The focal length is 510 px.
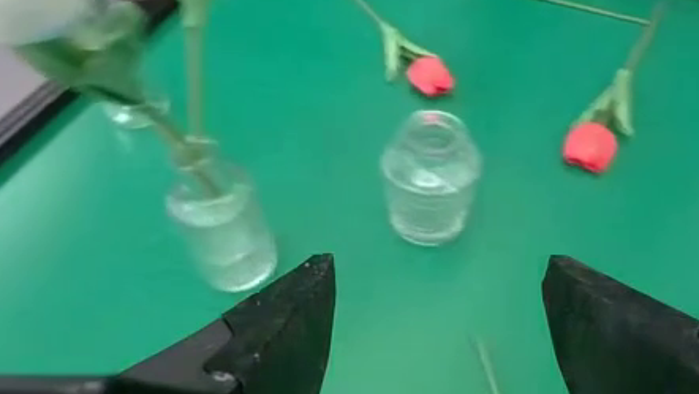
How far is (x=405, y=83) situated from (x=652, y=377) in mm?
502

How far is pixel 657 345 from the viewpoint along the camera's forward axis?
6.5 cm

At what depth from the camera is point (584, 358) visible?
0.09 m

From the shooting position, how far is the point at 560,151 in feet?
1.54

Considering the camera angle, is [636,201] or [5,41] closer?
[5,41]

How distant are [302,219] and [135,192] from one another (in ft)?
0.53

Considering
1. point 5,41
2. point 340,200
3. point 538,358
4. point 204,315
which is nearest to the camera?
point 5,41

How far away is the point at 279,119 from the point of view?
52.4 cm

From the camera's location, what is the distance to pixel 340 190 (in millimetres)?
461

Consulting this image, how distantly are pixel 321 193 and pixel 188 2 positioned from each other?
0.729 feet

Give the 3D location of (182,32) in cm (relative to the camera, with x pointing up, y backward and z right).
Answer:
(20.1, -63.3, -20.3)

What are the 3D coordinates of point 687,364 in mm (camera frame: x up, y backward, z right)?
(-20, -59, 41)

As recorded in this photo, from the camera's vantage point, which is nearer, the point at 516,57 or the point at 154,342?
the point at 154,342

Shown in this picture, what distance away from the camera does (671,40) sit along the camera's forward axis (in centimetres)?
56.2

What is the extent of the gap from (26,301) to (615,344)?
0.45 metres

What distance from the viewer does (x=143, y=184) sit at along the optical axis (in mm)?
483

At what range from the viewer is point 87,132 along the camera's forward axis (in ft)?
1.75

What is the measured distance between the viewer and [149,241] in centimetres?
44.2

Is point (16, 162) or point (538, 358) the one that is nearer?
point (538, 358)

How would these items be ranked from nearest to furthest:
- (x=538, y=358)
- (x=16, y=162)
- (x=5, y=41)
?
(x=5, y=41) < (x=538, y=358) < (x=16, y=162)

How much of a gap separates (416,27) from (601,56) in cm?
21.3

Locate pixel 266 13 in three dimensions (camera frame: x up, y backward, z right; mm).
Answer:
(231, -646, -104)

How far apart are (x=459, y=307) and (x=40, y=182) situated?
40.0 cm
